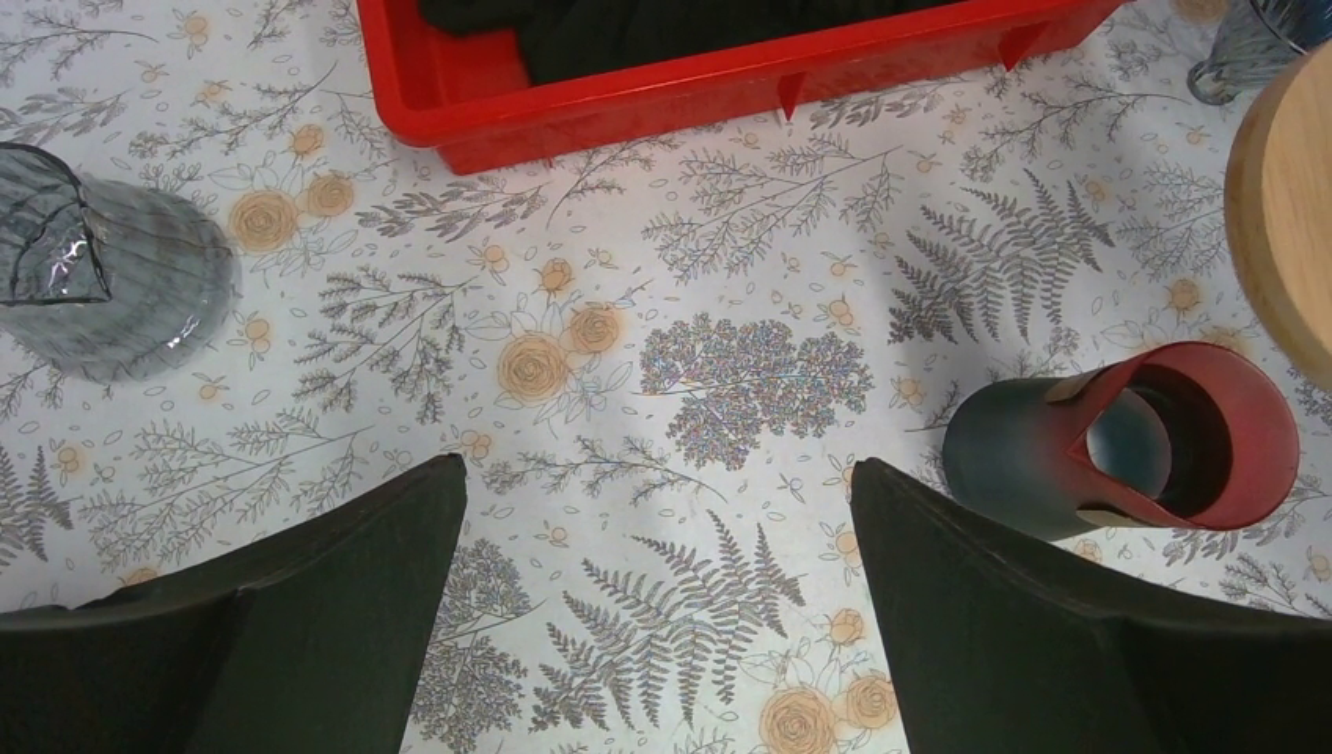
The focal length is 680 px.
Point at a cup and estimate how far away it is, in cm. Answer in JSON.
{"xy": [1020, 454], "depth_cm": 31.2}
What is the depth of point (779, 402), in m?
0.381
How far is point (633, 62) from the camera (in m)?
0.389
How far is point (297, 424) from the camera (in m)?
0.369
